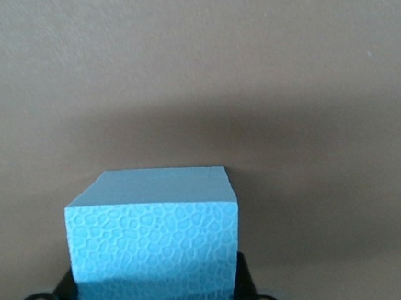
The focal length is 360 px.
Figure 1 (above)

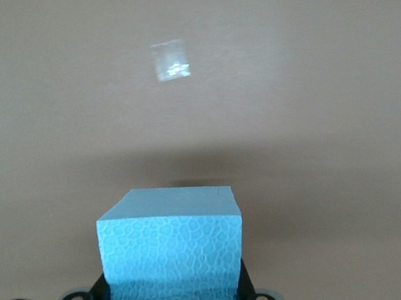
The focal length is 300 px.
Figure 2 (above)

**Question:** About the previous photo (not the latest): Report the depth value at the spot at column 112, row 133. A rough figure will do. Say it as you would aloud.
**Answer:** seventeen centimetres

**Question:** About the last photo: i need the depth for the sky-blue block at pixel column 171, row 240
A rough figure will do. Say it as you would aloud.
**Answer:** twelve centimetres

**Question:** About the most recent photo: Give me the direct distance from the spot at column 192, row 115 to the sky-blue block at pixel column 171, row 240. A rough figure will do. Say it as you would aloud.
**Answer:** fourteen centimetres

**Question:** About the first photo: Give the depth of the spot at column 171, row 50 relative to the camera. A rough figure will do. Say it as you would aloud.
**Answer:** sixteen centimetres

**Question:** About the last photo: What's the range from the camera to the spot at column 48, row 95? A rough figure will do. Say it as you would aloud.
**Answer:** twenty-four centimetres

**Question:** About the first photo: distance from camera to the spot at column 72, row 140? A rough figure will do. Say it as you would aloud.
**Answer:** seventeen centimetres

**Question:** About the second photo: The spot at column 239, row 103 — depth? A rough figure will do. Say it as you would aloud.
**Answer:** twenty-four centimetres

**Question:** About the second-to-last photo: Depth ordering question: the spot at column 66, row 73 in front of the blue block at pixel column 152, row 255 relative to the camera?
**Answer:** no

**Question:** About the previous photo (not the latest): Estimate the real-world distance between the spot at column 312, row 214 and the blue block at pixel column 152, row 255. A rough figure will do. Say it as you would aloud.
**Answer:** nine centimetres

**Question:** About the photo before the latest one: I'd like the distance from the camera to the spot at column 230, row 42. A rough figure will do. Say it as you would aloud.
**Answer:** sixteen centimetres

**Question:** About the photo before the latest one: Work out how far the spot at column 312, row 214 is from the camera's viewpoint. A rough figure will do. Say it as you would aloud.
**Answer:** nineteen centimetres

